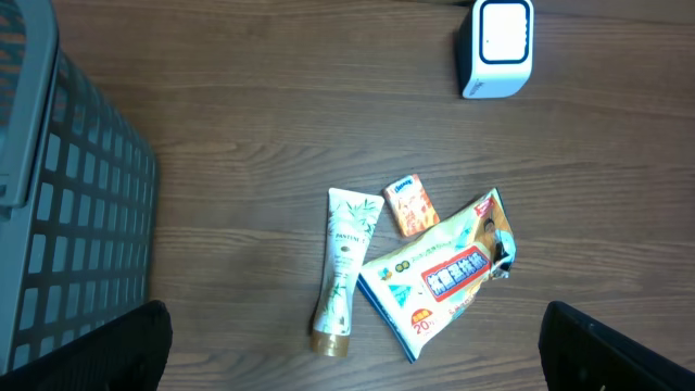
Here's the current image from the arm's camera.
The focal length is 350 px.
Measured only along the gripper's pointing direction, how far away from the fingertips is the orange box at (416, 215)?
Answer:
Still 35.1 cm.
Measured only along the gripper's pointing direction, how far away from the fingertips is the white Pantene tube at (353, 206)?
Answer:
Roughly 35.5 cm.
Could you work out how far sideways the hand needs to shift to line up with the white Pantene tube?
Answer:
0.6 cm to the right.
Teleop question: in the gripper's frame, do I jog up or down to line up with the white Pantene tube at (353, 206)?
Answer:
Shift down.
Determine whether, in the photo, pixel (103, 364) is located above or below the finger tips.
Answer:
In the photo, pixel (103, 364) is below the finger tips.
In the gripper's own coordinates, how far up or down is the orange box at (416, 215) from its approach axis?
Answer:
Move the gripper 16.3 cm down.
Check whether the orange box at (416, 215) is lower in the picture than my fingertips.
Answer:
No.
